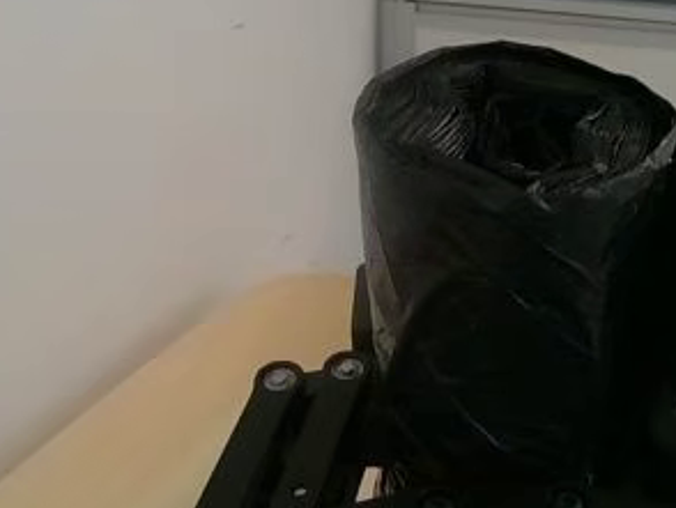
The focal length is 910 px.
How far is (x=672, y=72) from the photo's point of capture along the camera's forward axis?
2.375 feet

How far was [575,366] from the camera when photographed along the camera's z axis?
0.422ft

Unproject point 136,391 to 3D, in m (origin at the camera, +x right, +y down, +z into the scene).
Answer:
(-0.111, 0.077, 0.529)

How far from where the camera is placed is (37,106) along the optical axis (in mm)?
437

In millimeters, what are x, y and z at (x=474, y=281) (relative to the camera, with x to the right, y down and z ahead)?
(19, 4, 126)

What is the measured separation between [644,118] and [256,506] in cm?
8.6

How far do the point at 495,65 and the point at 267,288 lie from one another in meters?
0.487

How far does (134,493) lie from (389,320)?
0.399m

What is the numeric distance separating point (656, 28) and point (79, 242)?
1.593 feet

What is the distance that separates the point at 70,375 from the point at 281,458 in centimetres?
37.8

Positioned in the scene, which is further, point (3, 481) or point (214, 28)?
point (214, 28)

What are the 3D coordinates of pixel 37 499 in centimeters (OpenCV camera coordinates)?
(-14.1, 11.7, 45.5)

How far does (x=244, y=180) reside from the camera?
64.0 cm

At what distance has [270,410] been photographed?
15.4cm

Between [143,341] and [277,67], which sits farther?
[277,67]

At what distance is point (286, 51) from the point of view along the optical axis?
65.3 centimetres

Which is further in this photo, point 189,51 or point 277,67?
point 277,67

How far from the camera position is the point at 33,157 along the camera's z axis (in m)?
0.444

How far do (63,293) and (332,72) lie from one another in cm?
33.2

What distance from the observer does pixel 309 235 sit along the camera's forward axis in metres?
0.761

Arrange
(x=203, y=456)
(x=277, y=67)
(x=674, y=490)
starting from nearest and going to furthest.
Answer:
(x=674, y=490), (x=203, y=456), (x=277, y=67)

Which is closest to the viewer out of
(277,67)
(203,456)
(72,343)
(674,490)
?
(674,490)

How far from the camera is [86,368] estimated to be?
0.517 meters
